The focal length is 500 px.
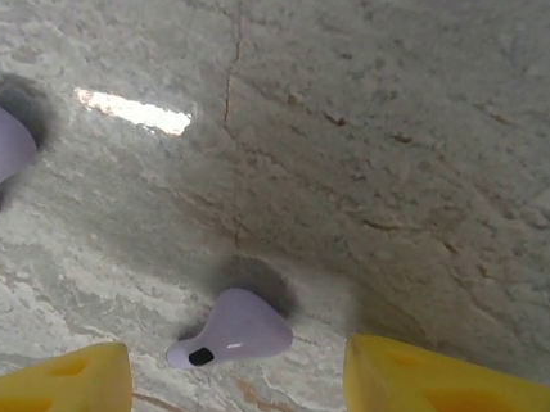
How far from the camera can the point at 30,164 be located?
10.2cm

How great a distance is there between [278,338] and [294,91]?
0.049 meters

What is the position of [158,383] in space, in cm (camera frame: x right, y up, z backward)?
(-2.9, -4.4, -12.6)

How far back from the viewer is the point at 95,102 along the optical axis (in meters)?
0.091

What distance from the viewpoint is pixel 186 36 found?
0.081 meters

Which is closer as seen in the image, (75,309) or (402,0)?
(402,0)

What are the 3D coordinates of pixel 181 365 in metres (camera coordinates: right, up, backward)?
(-0.021, -0.035, -0.111)

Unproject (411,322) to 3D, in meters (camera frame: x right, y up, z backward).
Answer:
(0.026, -0.022, -0.099)

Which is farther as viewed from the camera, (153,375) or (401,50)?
(153,375)

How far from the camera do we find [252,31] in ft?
0.256

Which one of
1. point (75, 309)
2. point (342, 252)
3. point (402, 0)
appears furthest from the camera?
point (75, 309)

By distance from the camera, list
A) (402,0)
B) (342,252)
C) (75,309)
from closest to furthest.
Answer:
(402,0), (342,252), (75,309)

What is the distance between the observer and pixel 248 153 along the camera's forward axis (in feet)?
0.291

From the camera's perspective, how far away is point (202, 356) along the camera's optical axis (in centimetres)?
9.9

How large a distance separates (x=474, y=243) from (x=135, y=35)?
67 mm

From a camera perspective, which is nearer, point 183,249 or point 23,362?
point 183,249

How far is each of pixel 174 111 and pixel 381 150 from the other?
3.6 cm

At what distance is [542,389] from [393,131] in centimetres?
4.2

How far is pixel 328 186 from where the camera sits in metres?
0.089

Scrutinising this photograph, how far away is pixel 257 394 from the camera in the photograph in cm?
11.9

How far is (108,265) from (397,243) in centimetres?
6.2

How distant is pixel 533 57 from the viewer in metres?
0.072
